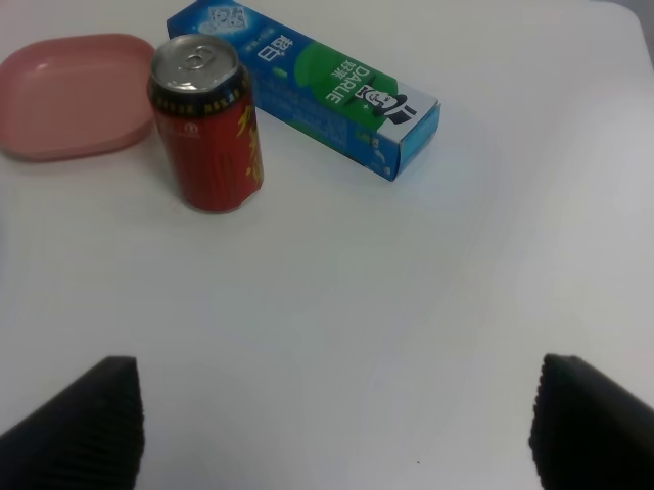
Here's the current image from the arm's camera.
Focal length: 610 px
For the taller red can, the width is 6.5 cm.
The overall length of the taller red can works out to 12.5 cm.
